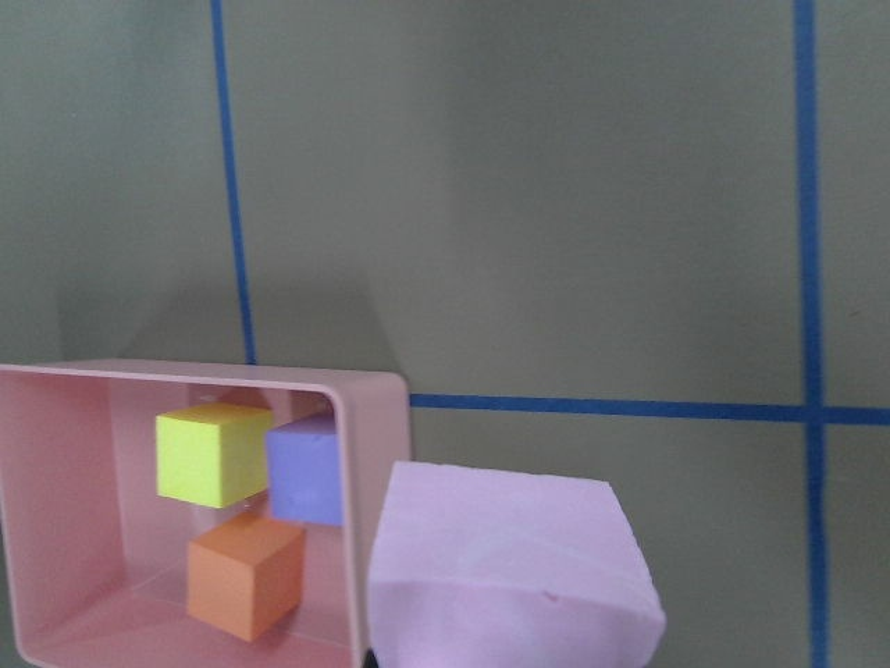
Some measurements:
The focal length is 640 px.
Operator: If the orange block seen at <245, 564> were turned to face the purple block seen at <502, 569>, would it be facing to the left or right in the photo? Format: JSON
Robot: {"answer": "right"}
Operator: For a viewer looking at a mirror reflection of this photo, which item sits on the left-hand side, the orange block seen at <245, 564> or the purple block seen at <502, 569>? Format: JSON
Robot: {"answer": "the purple block"}
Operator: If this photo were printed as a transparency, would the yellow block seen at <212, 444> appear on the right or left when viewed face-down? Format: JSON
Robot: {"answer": "right"}
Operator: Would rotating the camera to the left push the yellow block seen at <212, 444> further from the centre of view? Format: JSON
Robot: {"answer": "no"}
